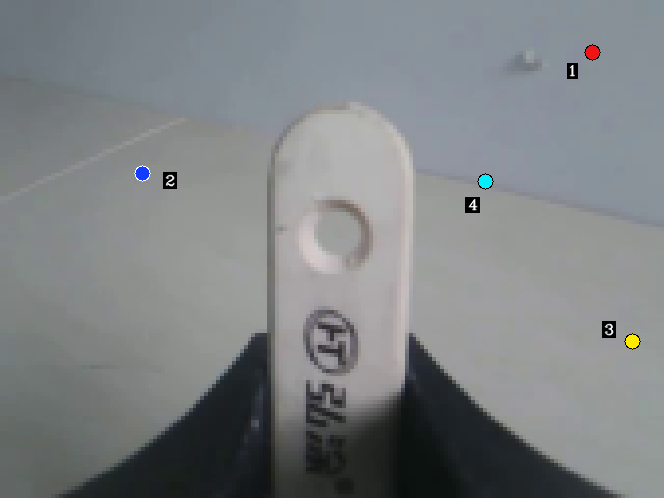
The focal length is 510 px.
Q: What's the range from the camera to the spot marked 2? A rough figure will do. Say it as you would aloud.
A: sixty-four centimetres
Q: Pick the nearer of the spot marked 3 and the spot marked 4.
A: the spot marked 3
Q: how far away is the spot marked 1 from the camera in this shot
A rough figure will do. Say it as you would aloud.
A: thirty-nine centimetres
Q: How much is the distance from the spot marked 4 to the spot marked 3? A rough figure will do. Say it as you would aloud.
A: twenty-two centimetres
